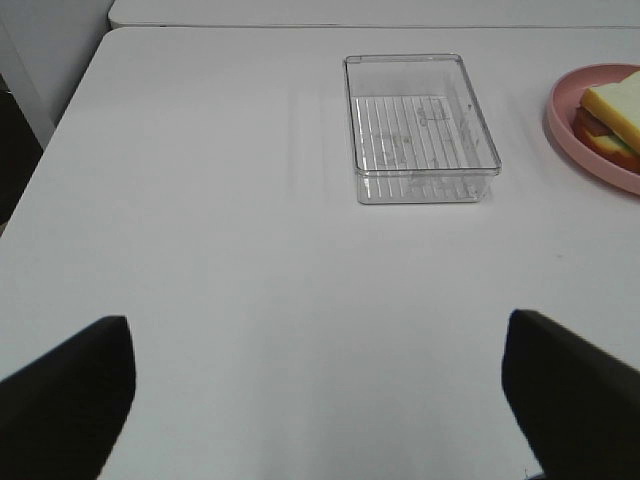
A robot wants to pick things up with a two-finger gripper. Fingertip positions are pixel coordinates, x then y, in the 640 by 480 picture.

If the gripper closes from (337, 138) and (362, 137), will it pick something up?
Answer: Yes

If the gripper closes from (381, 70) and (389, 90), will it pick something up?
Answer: Yes

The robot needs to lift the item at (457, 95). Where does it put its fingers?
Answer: [[447, 132], [496, 133]]

